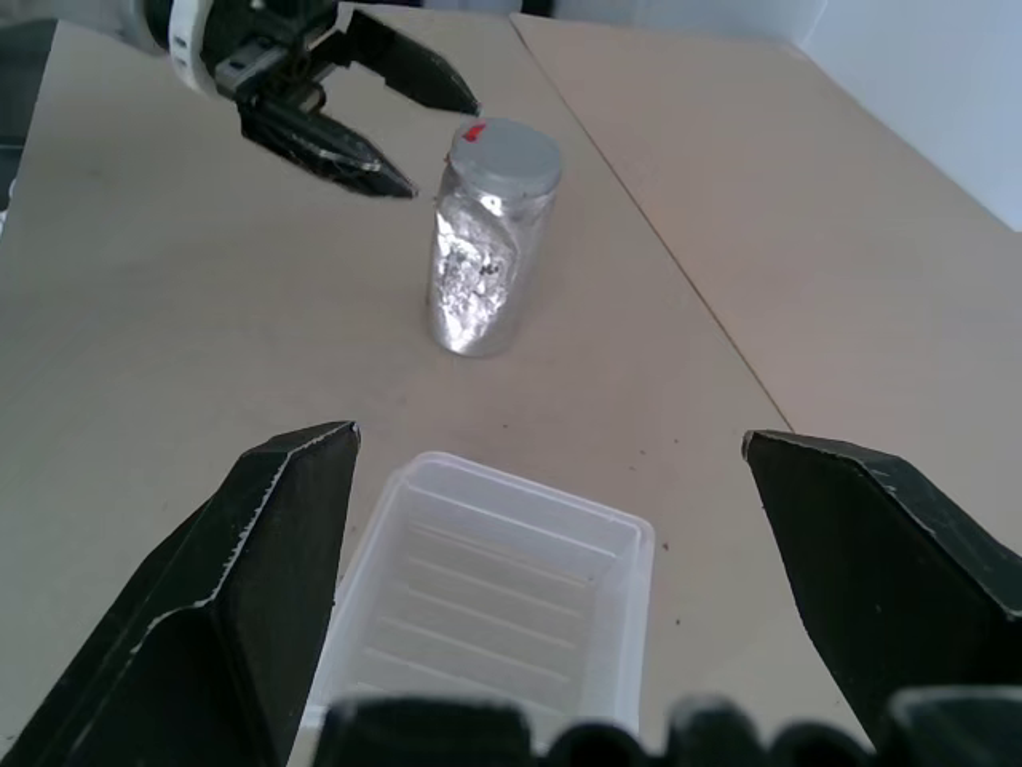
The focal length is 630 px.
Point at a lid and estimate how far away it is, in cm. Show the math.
Location: (505, 158)
Edge pixels: (453, 141), (559, 176)
Span in the image = √((559 − 453)² + (176 − 141)²) = 112 px
Actual span ≈ 4.8 cm
Depth = focal length × actual span ÷ span in the image = 630 × 4.8 ÷ 112 = 27.0 cm
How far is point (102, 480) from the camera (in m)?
0.259
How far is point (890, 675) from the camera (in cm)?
6.9
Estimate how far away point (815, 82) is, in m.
0.794
